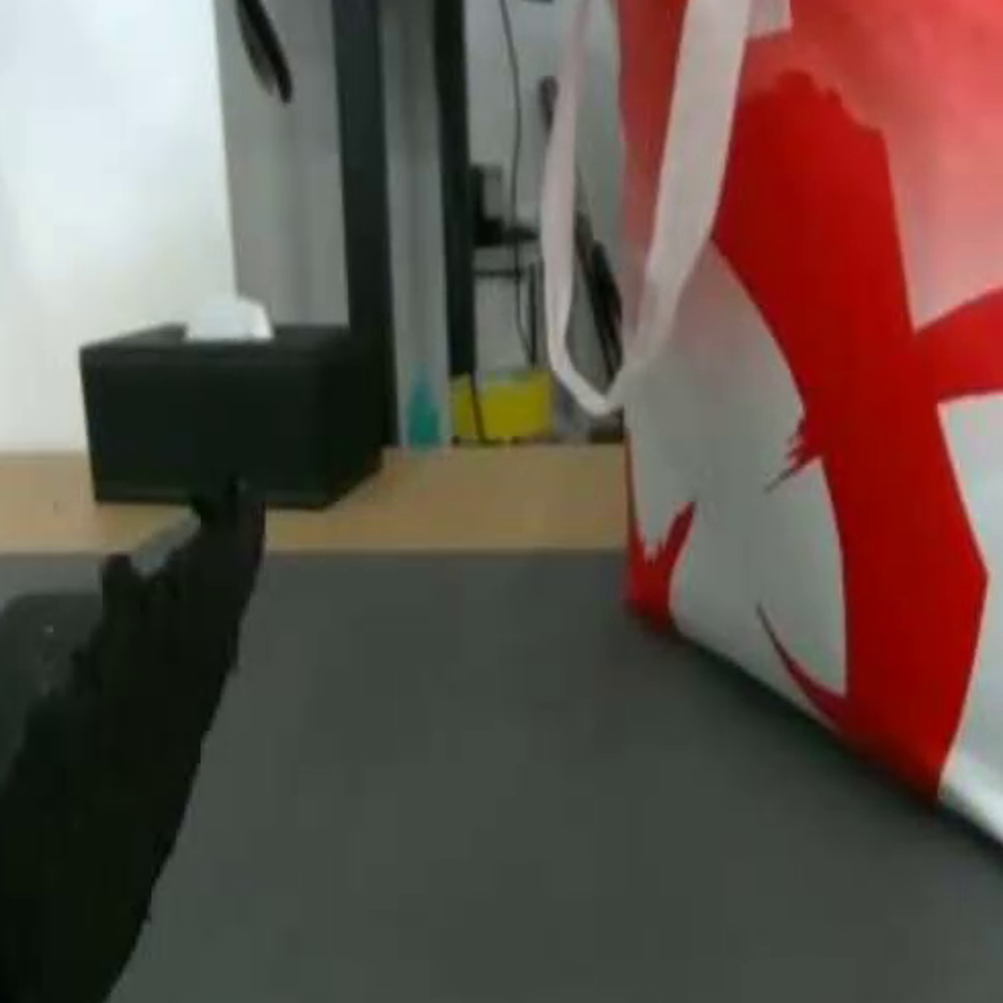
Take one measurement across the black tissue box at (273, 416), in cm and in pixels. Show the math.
True size ≈ 22.6 cm
Opposite edges: (86, 416), (381, 416)
Apparent size = 381 - 86 = 295 px
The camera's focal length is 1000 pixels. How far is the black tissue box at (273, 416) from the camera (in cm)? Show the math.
Depth = focal length · true size / apparent size = 1000 · 22.6 / 295 = 76.6 cm
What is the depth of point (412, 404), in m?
1.191
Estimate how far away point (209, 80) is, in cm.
89.0
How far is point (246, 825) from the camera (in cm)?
40.4
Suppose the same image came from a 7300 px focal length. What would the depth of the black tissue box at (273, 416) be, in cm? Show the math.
Depth = focal length · true size / apparent size = 7300 · 22.6 / 295 = 559.3 cm
